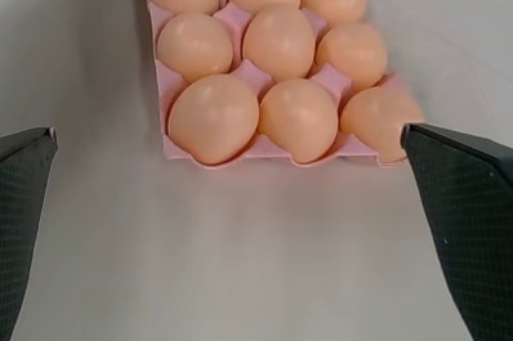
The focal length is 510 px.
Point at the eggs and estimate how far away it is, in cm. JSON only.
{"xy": [280, 43], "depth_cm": 28.5}
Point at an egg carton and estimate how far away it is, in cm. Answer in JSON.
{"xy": [166, 131], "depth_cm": 25.2}
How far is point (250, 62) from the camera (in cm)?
28.7
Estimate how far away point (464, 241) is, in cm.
8.0
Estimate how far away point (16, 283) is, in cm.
8.0
